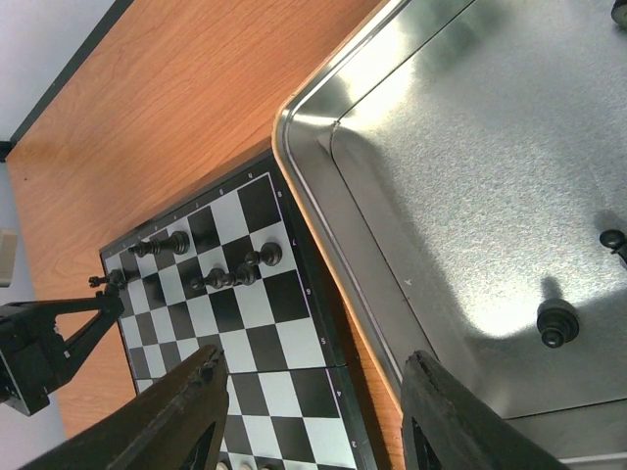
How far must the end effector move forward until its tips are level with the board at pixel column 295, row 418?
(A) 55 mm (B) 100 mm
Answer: B
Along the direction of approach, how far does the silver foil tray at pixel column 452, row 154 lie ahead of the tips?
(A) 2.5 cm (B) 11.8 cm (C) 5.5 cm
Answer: B
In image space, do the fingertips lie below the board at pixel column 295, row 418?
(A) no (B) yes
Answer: A
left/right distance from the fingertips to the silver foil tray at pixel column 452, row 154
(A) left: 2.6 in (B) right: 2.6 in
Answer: B
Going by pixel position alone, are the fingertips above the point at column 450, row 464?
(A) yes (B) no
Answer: A
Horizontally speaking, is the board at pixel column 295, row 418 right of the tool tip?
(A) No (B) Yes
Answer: A
